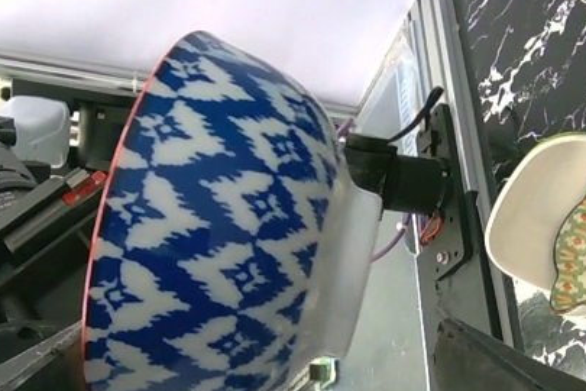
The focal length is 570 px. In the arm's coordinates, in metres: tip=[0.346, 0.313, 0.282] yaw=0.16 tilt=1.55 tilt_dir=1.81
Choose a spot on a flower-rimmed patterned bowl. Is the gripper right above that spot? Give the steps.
Flower-rimmed patterned bowl: at (227, 275)
Going straight down, the gripper lands at: (336, 328)
Error right in the image: about 0.028 m (measured parallel to the ground, though from here the point appears left of the landing spot)
Error up in the image: about -0.007 m (measured parallel to the ground, though from here the point appears above the landing spot)
Image right, in the arm's axes = (cos(yaw), sin(yaw)) = (cos(0.16), sin(0.16)) = (0.987, 0.159)
Image up, in the arm's axes = (-sin(yaw), cos(yaw)) = (-0.159, 0.987)
Move = error right * image right + error up * image up = 0.028 * (0.987, 0.159) + (-0.007) * (-0.159, 0.987) = (0.029, -0.002) m
New position = tip + move = (0.346, 0.313) + (0.029, -0.002) = (0.375, 0.311) m
Length of the move = sqrt(0.029^2 + (-0.002)^2) = 0.029 m
Lined up (within 0.02 m)? 0.029 >= 0.02, so no
